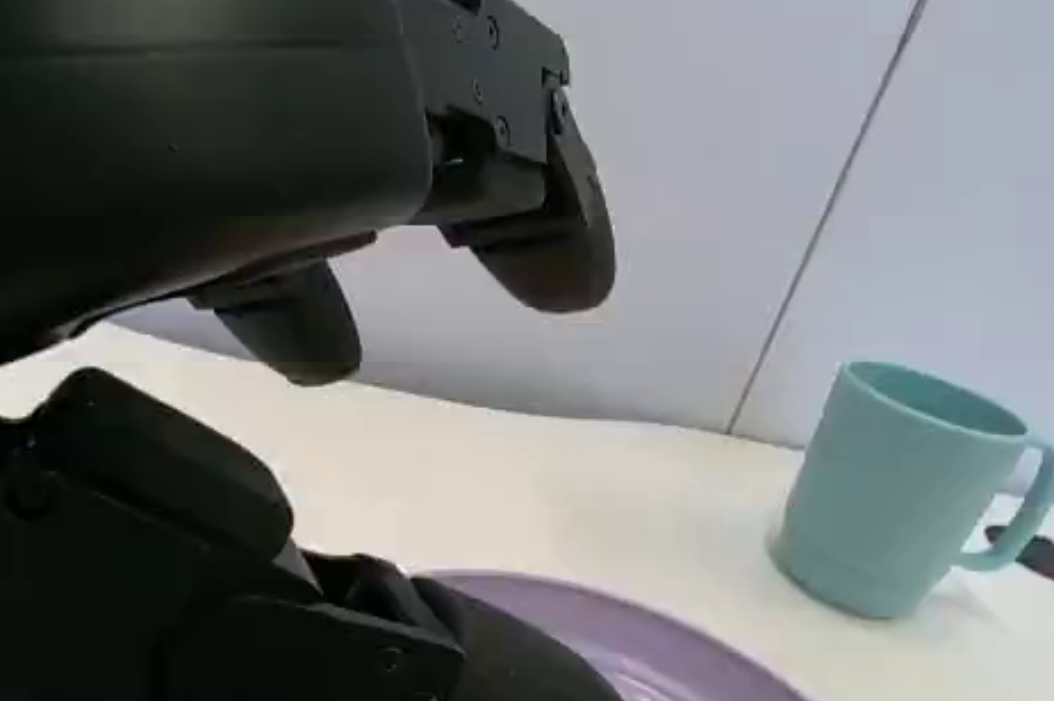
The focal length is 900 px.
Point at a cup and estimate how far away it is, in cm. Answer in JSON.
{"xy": [911, 456], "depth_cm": 35.2}
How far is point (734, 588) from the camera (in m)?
0.39
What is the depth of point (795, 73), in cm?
42.4
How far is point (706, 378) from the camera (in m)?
0.52
